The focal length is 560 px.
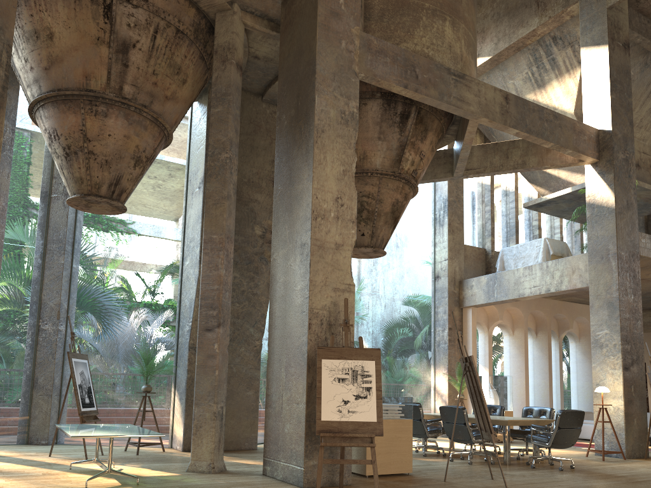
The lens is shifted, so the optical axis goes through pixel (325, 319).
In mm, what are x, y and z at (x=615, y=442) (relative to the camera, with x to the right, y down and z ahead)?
(5291, 2245, 10185)

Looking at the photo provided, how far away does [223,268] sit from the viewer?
737cm

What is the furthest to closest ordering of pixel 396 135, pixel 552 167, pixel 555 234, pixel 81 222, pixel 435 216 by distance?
pixel 81 222 > pixel 555 234 > pixel 435 216 > pixel 552 167 > pixel 396 135

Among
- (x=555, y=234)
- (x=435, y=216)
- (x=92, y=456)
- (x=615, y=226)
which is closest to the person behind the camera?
(x=92, y=456)

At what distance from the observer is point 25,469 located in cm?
694

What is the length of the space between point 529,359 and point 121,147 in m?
50.8

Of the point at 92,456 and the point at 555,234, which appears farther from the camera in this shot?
the point at 555,234

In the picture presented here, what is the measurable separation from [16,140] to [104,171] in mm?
39658

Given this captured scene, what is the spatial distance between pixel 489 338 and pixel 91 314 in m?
31.2

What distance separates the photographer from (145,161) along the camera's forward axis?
8.25 metres

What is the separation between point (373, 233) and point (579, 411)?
450 centimetres

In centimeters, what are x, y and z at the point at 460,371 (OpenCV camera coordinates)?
(332, 128, 1375)

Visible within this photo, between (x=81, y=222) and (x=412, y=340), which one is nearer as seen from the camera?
(x=81, y=222)

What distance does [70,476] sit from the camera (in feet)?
21.2

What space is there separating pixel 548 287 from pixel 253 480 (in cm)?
844

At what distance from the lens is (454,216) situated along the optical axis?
1479 cm

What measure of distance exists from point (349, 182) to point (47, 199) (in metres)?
34.3

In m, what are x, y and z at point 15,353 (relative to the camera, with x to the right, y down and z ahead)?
(-20.45, 2.25, 36.87)

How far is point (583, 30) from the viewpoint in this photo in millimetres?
11558

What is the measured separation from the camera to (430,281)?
60611 mm

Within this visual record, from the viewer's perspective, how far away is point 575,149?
10.6 m

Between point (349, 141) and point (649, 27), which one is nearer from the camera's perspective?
point (349, 141)

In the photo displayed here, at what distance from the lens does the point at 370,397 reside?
587cm
